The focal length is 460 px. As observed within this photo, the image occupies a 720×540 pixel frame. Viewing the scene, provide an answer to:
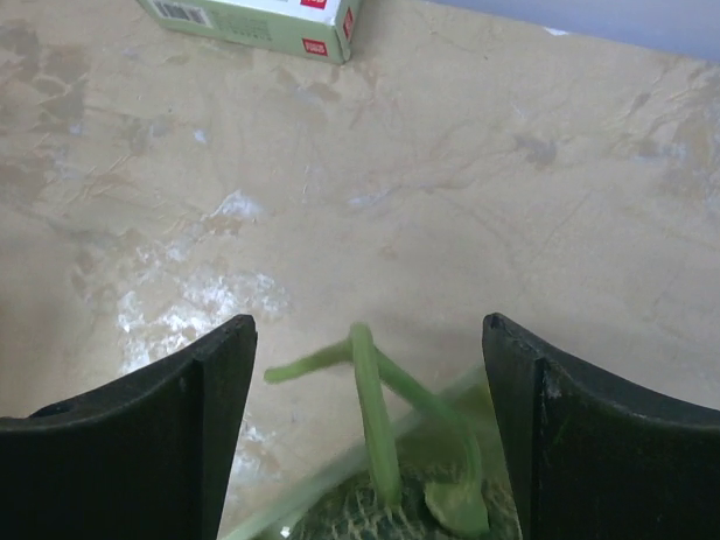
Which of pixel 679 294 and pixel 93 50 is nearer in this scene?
pixel 679 294

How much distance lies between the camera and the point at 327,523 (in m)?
0.14

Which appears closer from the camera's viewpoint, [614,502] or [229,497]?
[614,502]

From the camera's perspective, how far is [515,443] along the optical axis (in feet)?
0.38

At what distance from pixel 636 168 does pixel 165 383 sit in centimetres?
24.1

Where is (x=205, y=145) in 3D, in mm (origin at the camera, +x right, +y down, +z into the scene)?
(-86, -70, 258)

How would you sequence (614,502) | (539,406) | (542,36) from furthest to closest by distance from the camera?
1. (542,36)
2. (539,406)
3. (614,502)

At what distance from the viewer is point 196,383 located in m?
0.10

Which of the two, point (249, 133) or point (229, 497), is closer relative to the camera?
point (229, 497)

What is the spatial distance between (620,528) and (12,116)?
13.60 inches

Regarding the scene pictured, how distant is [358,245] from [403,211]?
2.9cm

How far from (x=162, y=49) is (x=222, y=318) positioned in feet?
0.53

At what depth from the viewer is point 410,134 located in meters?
0.25

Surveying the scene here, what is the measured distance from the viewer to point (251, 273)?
245 millimetres

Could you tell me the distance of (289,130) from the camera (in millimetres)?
253

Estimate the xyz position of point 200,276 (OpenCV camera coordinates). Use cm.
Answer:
(-8.6, 0.4, 24.8)

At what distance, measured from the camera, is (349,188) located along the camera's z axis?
0.25m

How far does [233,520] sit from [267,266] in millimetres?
130

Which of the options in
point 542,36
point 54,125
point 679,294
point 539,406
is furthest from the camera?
point 54,125

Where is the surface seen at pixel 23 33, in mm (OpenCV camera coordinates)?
(-202, -143, 280)

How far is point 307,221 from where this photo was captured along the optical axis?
0.25 m

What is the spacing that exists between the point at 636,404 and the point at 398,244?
0.17 m

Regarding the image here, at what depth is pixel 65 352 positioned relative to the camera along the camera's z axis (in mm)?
251
